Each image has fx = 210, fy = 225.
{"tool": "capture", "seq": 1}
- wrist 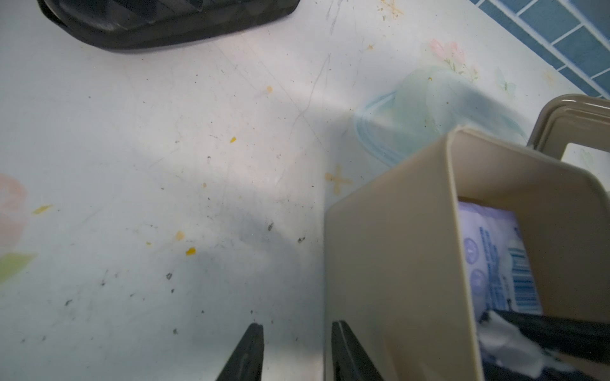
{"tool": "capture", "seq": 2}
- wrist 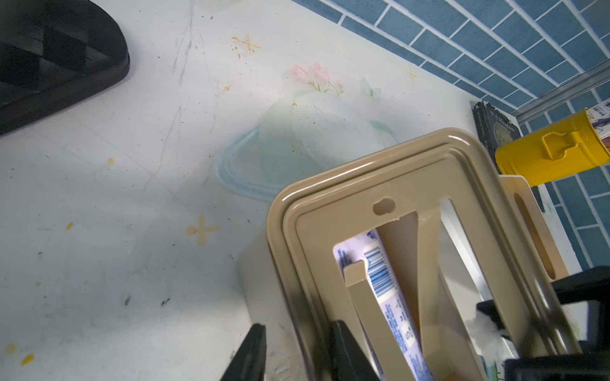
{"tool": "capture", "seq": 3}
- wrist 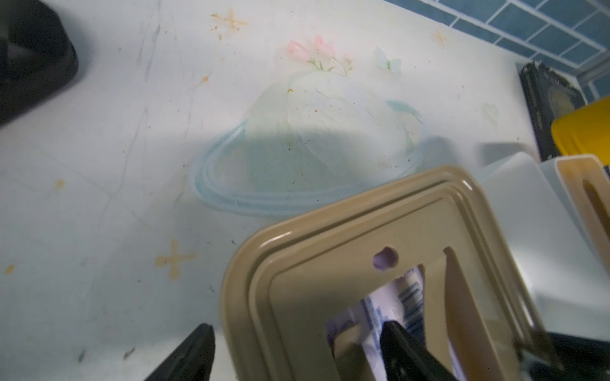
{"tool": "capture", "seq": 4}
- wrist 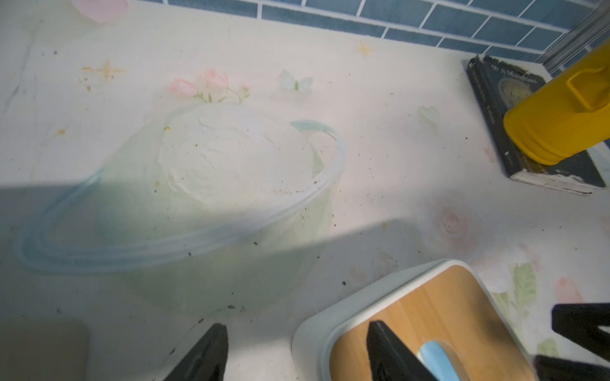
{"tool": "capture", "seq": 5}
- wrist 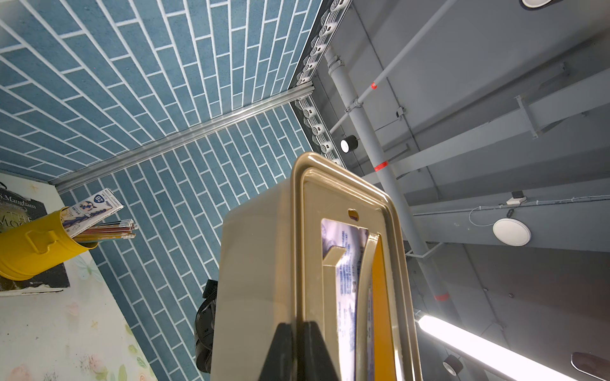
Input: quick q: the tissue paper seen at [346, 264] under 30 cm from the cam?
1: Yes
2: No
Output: 1: Yes
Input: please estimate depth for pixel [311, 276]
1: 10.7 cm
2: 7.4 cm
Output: 1: 10.7 cm
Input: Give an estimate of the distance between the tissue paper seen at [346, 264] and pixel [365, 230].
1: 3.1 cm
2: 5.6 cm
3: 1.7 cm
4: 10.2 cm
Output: 1: 3.1 cm
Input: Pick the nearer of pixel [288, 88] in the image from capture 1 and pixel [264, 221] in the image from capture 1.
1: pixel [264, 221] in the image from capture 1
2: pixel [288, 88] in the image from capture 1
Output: 1: pixel [264, 221] in the image from capture 1
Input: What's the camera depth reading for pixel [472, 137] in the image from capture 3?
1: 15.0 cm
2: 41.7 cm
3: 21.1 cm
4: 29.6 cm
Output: 4: 29.6 cm
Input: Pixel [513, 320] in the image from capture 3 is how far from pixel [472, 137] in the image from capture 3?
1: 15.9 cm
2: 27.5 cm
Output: 2: 27.5 cm
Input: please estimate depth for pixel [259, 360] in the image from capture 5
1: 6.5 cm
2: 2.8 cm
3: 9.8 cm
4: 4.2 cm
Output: 3: 9.8 cm
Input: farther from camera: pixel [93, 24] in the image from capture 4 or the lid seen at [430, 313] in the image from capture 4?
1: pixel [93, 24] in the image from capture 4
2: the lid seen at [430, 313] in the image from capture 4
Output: 1: pixel [93, 24] in the image from capture 4
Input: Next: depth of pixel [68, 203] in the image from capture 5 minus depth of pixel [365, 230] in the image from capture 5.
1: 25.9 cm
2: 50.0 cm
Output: 2: 50.0 cm
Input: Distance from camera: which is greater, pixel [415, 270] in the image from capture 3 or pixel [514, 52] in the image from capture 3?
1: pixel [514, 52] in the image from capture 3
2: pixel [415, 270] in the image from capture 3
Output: 1: pixel [514, 52] in the image from capture 3
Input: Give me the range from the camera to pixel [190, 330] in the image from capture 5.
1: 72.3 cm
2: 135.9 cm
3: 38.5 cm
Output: 1: 72.3 cm
